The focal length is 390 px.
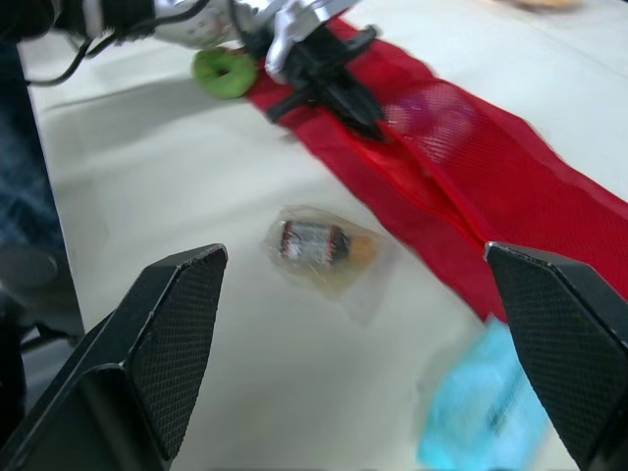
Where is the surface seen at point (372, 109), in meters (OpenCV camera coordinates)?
(0.046, -0.104, 0.316)

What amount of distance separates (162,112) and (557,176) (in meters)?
0.351

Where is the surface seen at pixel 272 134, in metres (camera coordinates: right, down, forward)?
(-0.039, -0.089, 0.340)

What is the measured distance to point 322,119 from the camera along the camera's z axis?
34.0 centimetres

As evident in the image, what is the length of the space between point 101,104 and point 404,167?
296 mm

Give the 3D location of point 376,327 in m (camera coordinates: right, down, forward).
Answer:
(0.037, 0.056, 0.237)

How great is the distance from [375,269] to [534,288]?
181 millimetres

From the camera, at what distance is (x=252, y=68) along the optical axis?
362mm

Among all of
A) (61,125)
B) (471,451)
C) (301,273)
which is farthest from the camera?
(61,125)

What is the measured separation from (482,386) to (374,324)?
0.073m

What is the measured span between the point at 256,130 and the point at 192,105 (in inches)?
2.99

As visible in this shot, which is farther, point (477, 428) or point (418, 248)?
point (418, 248)

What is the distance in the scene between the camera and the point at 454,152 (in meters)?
0.311

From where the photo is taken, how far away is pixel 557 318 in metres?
0.071

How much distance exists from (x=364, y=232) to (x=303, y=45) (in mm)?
162

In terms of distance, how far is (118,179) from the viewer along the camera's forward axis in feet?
1.036

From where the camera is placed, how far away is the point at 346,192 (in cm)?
29.9

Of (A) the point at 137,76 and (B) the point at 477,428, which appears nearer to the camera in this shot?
(B) the point at 477,428

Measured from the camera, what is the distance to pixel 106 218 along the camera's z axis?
29.2 cm

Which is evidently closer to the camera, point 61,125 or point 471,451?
point 471,451

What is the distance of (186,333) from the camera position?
7.4 cm

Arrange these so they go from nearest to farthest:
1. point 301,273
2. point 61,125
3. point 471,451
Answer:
point 471,451, point 301,273, point 61,125

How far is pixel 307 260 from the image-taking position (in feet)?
0.855
